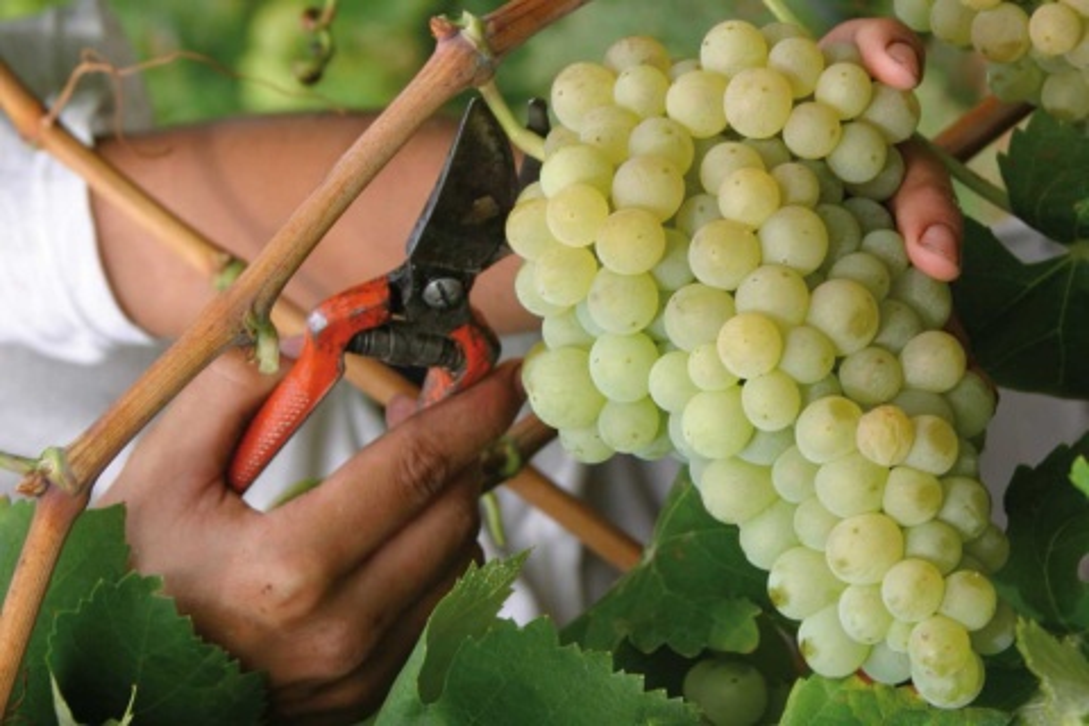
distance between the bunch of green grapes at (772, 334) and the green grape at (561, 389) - 70 mm
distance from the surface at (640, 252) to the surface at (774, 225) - 35 mm
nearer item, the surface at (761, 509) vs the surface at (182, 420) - the surface at (761, 509)
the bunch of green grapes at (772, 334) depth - 625 mm
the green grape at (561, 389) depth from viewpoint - 668 mm
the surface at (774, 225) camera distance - 633 mm
